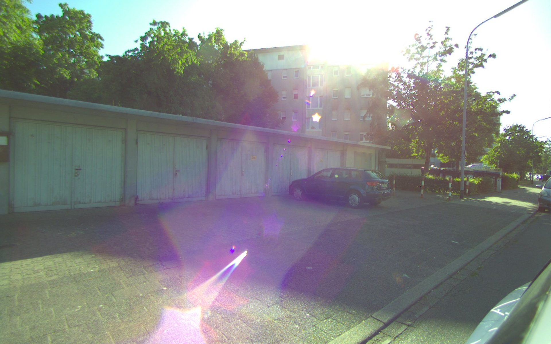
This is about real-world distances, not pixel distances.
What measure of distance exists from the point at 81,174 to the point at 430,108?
19843mm

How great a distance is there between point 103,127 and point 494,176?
2306 centimetres

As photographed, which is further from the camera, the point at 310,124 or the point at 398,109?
the point at 310,124

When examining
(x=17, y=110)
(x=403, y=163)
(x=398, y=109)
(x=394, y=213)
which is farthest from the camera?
(x=403, y=163)

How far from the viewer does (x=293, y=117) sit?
122 ft

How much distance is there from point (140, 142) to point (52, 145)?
2.22m

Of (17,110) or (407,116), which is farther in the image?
(407,116)

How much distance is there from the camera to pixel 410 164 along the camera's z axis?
3318 centimetres

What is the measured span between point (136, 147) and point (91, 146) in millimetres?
1201

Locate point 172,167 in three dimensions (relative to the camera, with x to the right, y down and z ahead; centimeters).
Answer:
(-338, -4, 964)

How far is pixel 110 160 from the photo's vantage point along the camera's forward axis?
8.42m

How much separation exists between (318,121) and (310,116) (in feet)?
4.25

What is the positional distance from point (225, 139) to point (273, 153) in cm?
250

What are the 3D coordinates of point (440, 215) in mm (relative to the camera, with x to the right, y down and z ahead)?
(5324, 1407, 8989)

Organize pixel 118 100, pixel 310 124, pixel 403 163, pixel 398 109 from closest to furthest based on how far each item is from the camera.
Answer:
pixel 118 100
pixel 398 109
pixel 403 163
pixel 310 124

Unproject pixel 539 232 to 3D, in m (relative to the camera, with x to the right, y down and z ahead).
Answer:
(6.74, 1.55, 7.16)

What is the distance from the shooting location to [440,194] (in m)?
15.0

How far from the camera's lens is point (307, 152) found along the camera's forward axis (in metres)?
14.2

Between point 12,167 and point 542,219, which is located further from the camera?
point 542,219

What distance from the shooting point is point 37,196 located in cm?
733

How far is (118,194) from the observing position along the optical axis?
860 centimetres

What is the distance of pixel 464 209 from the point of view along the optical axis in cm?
1050

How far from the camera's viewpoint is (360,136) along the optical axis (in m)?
34.8
